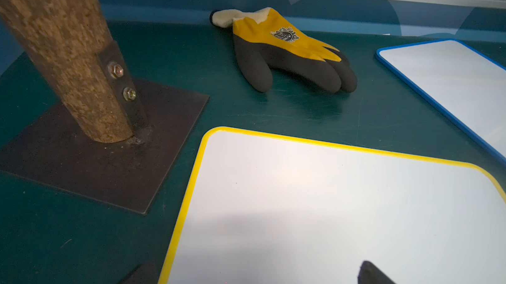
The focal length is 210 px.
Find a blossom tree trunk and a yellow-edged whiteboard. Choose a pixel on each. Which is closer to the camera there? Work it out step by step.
Blossom tree trunk: pixel (54, 42), depth ~ 12.7 cm
Yellow-edged whiteboard: pixel (330, 220), depth ~ 16.9 cm
Depths: 12.7 < 16.9
Closer to the camera: blossom tree trunk
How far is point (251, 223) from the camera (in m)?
0.162
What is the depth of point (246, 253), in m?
0.150
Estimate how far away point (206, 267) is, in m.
0.142
